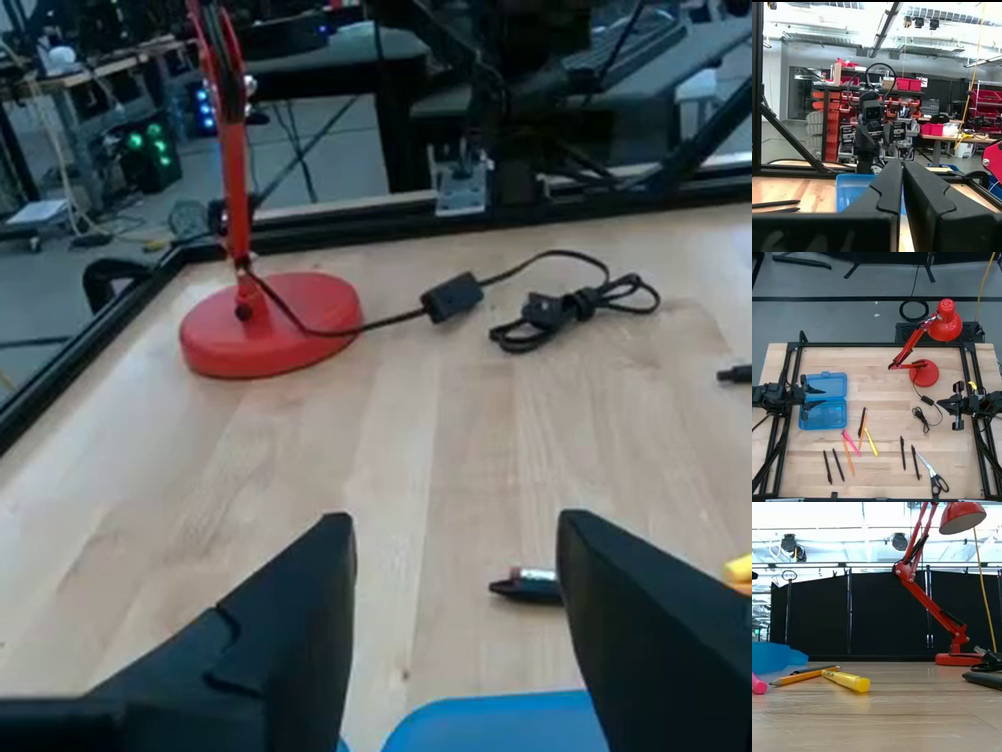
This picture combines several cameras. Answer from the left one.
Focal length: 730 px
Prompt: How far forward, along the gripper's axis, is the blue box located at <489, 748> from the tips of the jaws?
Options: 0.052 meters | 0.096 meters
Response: 0.096 meters

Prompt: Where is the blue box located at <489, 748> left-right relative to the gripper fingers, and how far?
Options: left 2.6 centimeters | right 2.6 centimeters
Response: right 2.6 centimeters

